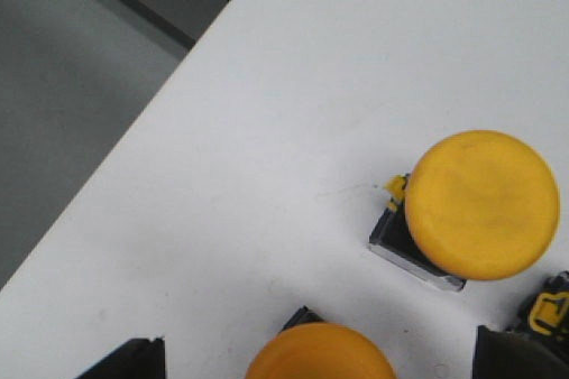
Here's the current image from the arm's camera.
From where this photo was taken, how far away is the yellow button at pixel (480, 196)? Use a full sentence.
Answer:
Relative to the camera, the yellow button at pixel (480, 196) sits at a depth of 13.8 cm.
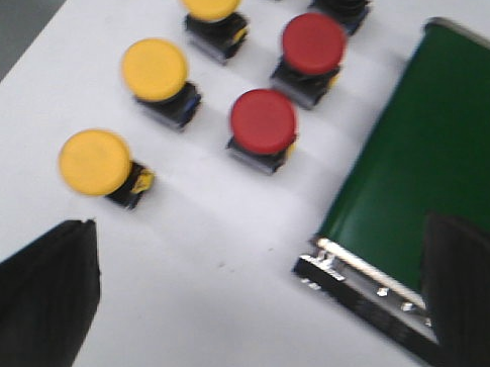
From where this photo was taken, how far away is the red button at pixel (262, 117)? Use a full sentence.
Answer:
Relative to the camera, the red button at pixel (262, 117) sits at a depth of 27.3 cm.
